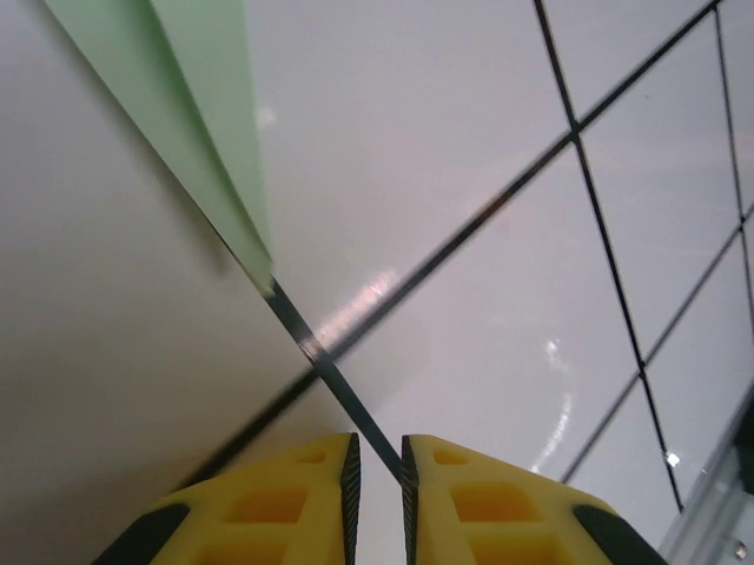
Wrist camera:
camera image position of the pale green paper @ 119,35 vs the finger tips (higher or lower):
Higher.
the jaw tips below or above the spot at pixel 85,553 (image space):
Above.
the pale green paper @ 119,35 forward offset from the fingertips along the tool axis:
11 mm.
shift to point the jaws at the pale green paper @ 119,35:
Left: 40 mm / up: 75 mm.
